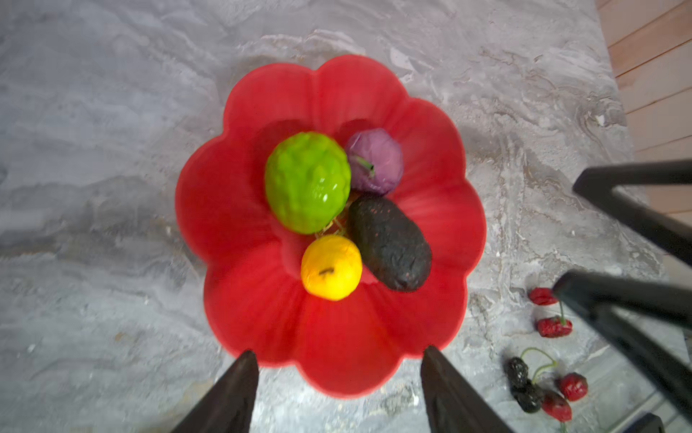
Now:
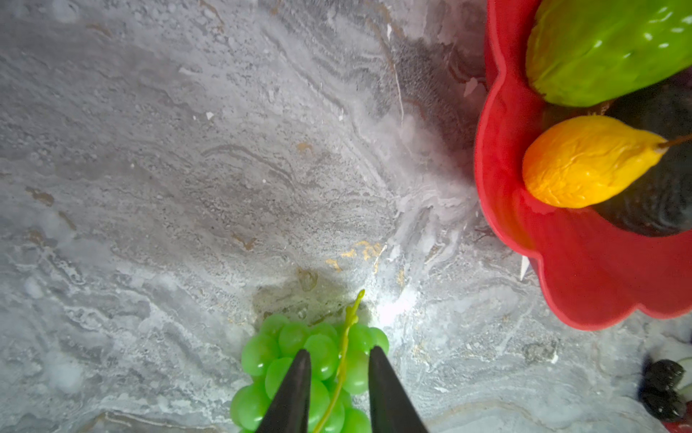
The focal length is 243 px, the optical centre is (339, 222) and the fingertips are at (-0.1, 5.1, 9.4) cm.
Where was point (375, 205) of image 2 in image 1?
[196, 351]
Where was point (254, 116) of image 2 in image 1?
[70, 332]
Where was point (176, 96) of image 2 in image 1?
[1, 346]
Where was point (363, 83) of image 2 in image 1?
[157, 272]
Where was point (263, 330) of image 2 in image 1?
out of view
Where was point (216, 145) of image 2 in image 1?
[42, 367]
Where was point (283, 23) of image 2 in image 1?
[80, 261]
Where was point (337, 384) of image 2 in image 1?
out of view
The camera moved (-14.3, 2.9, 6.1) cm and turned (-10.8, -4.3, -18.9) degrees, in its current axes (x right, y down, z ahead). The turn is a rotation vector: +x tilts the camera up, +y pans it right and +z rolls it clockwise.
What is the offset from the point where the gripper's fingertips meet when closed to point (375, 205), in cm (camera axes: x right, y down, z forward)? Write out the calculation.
Same point in image 1: (196, 351)
Lens distortion: small
Without the rotation = (196, 351) rotated by (10.8, 4.3, 18.9) degrees = (203, 250)
Parallax in x = 203 - 375 = -172 px
Pixels from centre = 203 - 339 = -136 px
Depth = (focal length * move right - pixels from centre * move ahead) / parallax = (243 * (-14.3) - (-136) * 6.1) / (-172) = (-3474.9 - (-829.6)) / (-172) = -2645.3 / (-172) = 15.4 cm
Right of the camera = (x - centre x) * depth / focal length = (375 - 339) * 15.4 / 243 = 2.3 cm
Down from the camera = (y - centre y) * depth / focal length = (205 - 222) * 15.4 / 243 = -1.1 cm
From the fingertips = (right, down, depth) - fingertips = (2.3, -1.1, 15.4) - (-0.1, 5.1, 9.4) = (2.4, -6.2, 6.0) cm
Between the fingers? no
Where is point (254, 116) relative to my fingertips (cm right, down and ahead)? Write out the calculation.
Same point in image 1: (70, 332)
Lens distortion: small
Without the rotation = (70, 332) rotated by (10.8, 4.3, 18.9) degrees = (103, 197)
Parallax in x = 103 - 254 = -151 px
Pixels from centre = 103 - 339 = -236 px
Depth = (focal length * move right - pixels from centre * move ahead) / parallax = (243 * (-14.3) - (-236) * 6.1) / (-151) = (-3474.9 - (-1439.6)) / (-151) = -2035.3 / (-151) = 13.5 cm
Right of the camera ≈ -4.7 cm
Down from the camera ≈ -5.5 cm
From the fingertips = (right, down, depth) - fingertips = (-4.7, -5.5, 13.5) - (-0.1, 5.1, 9.4) = (-4.6, -10.6, 4.1) cm
Between the fingers? no
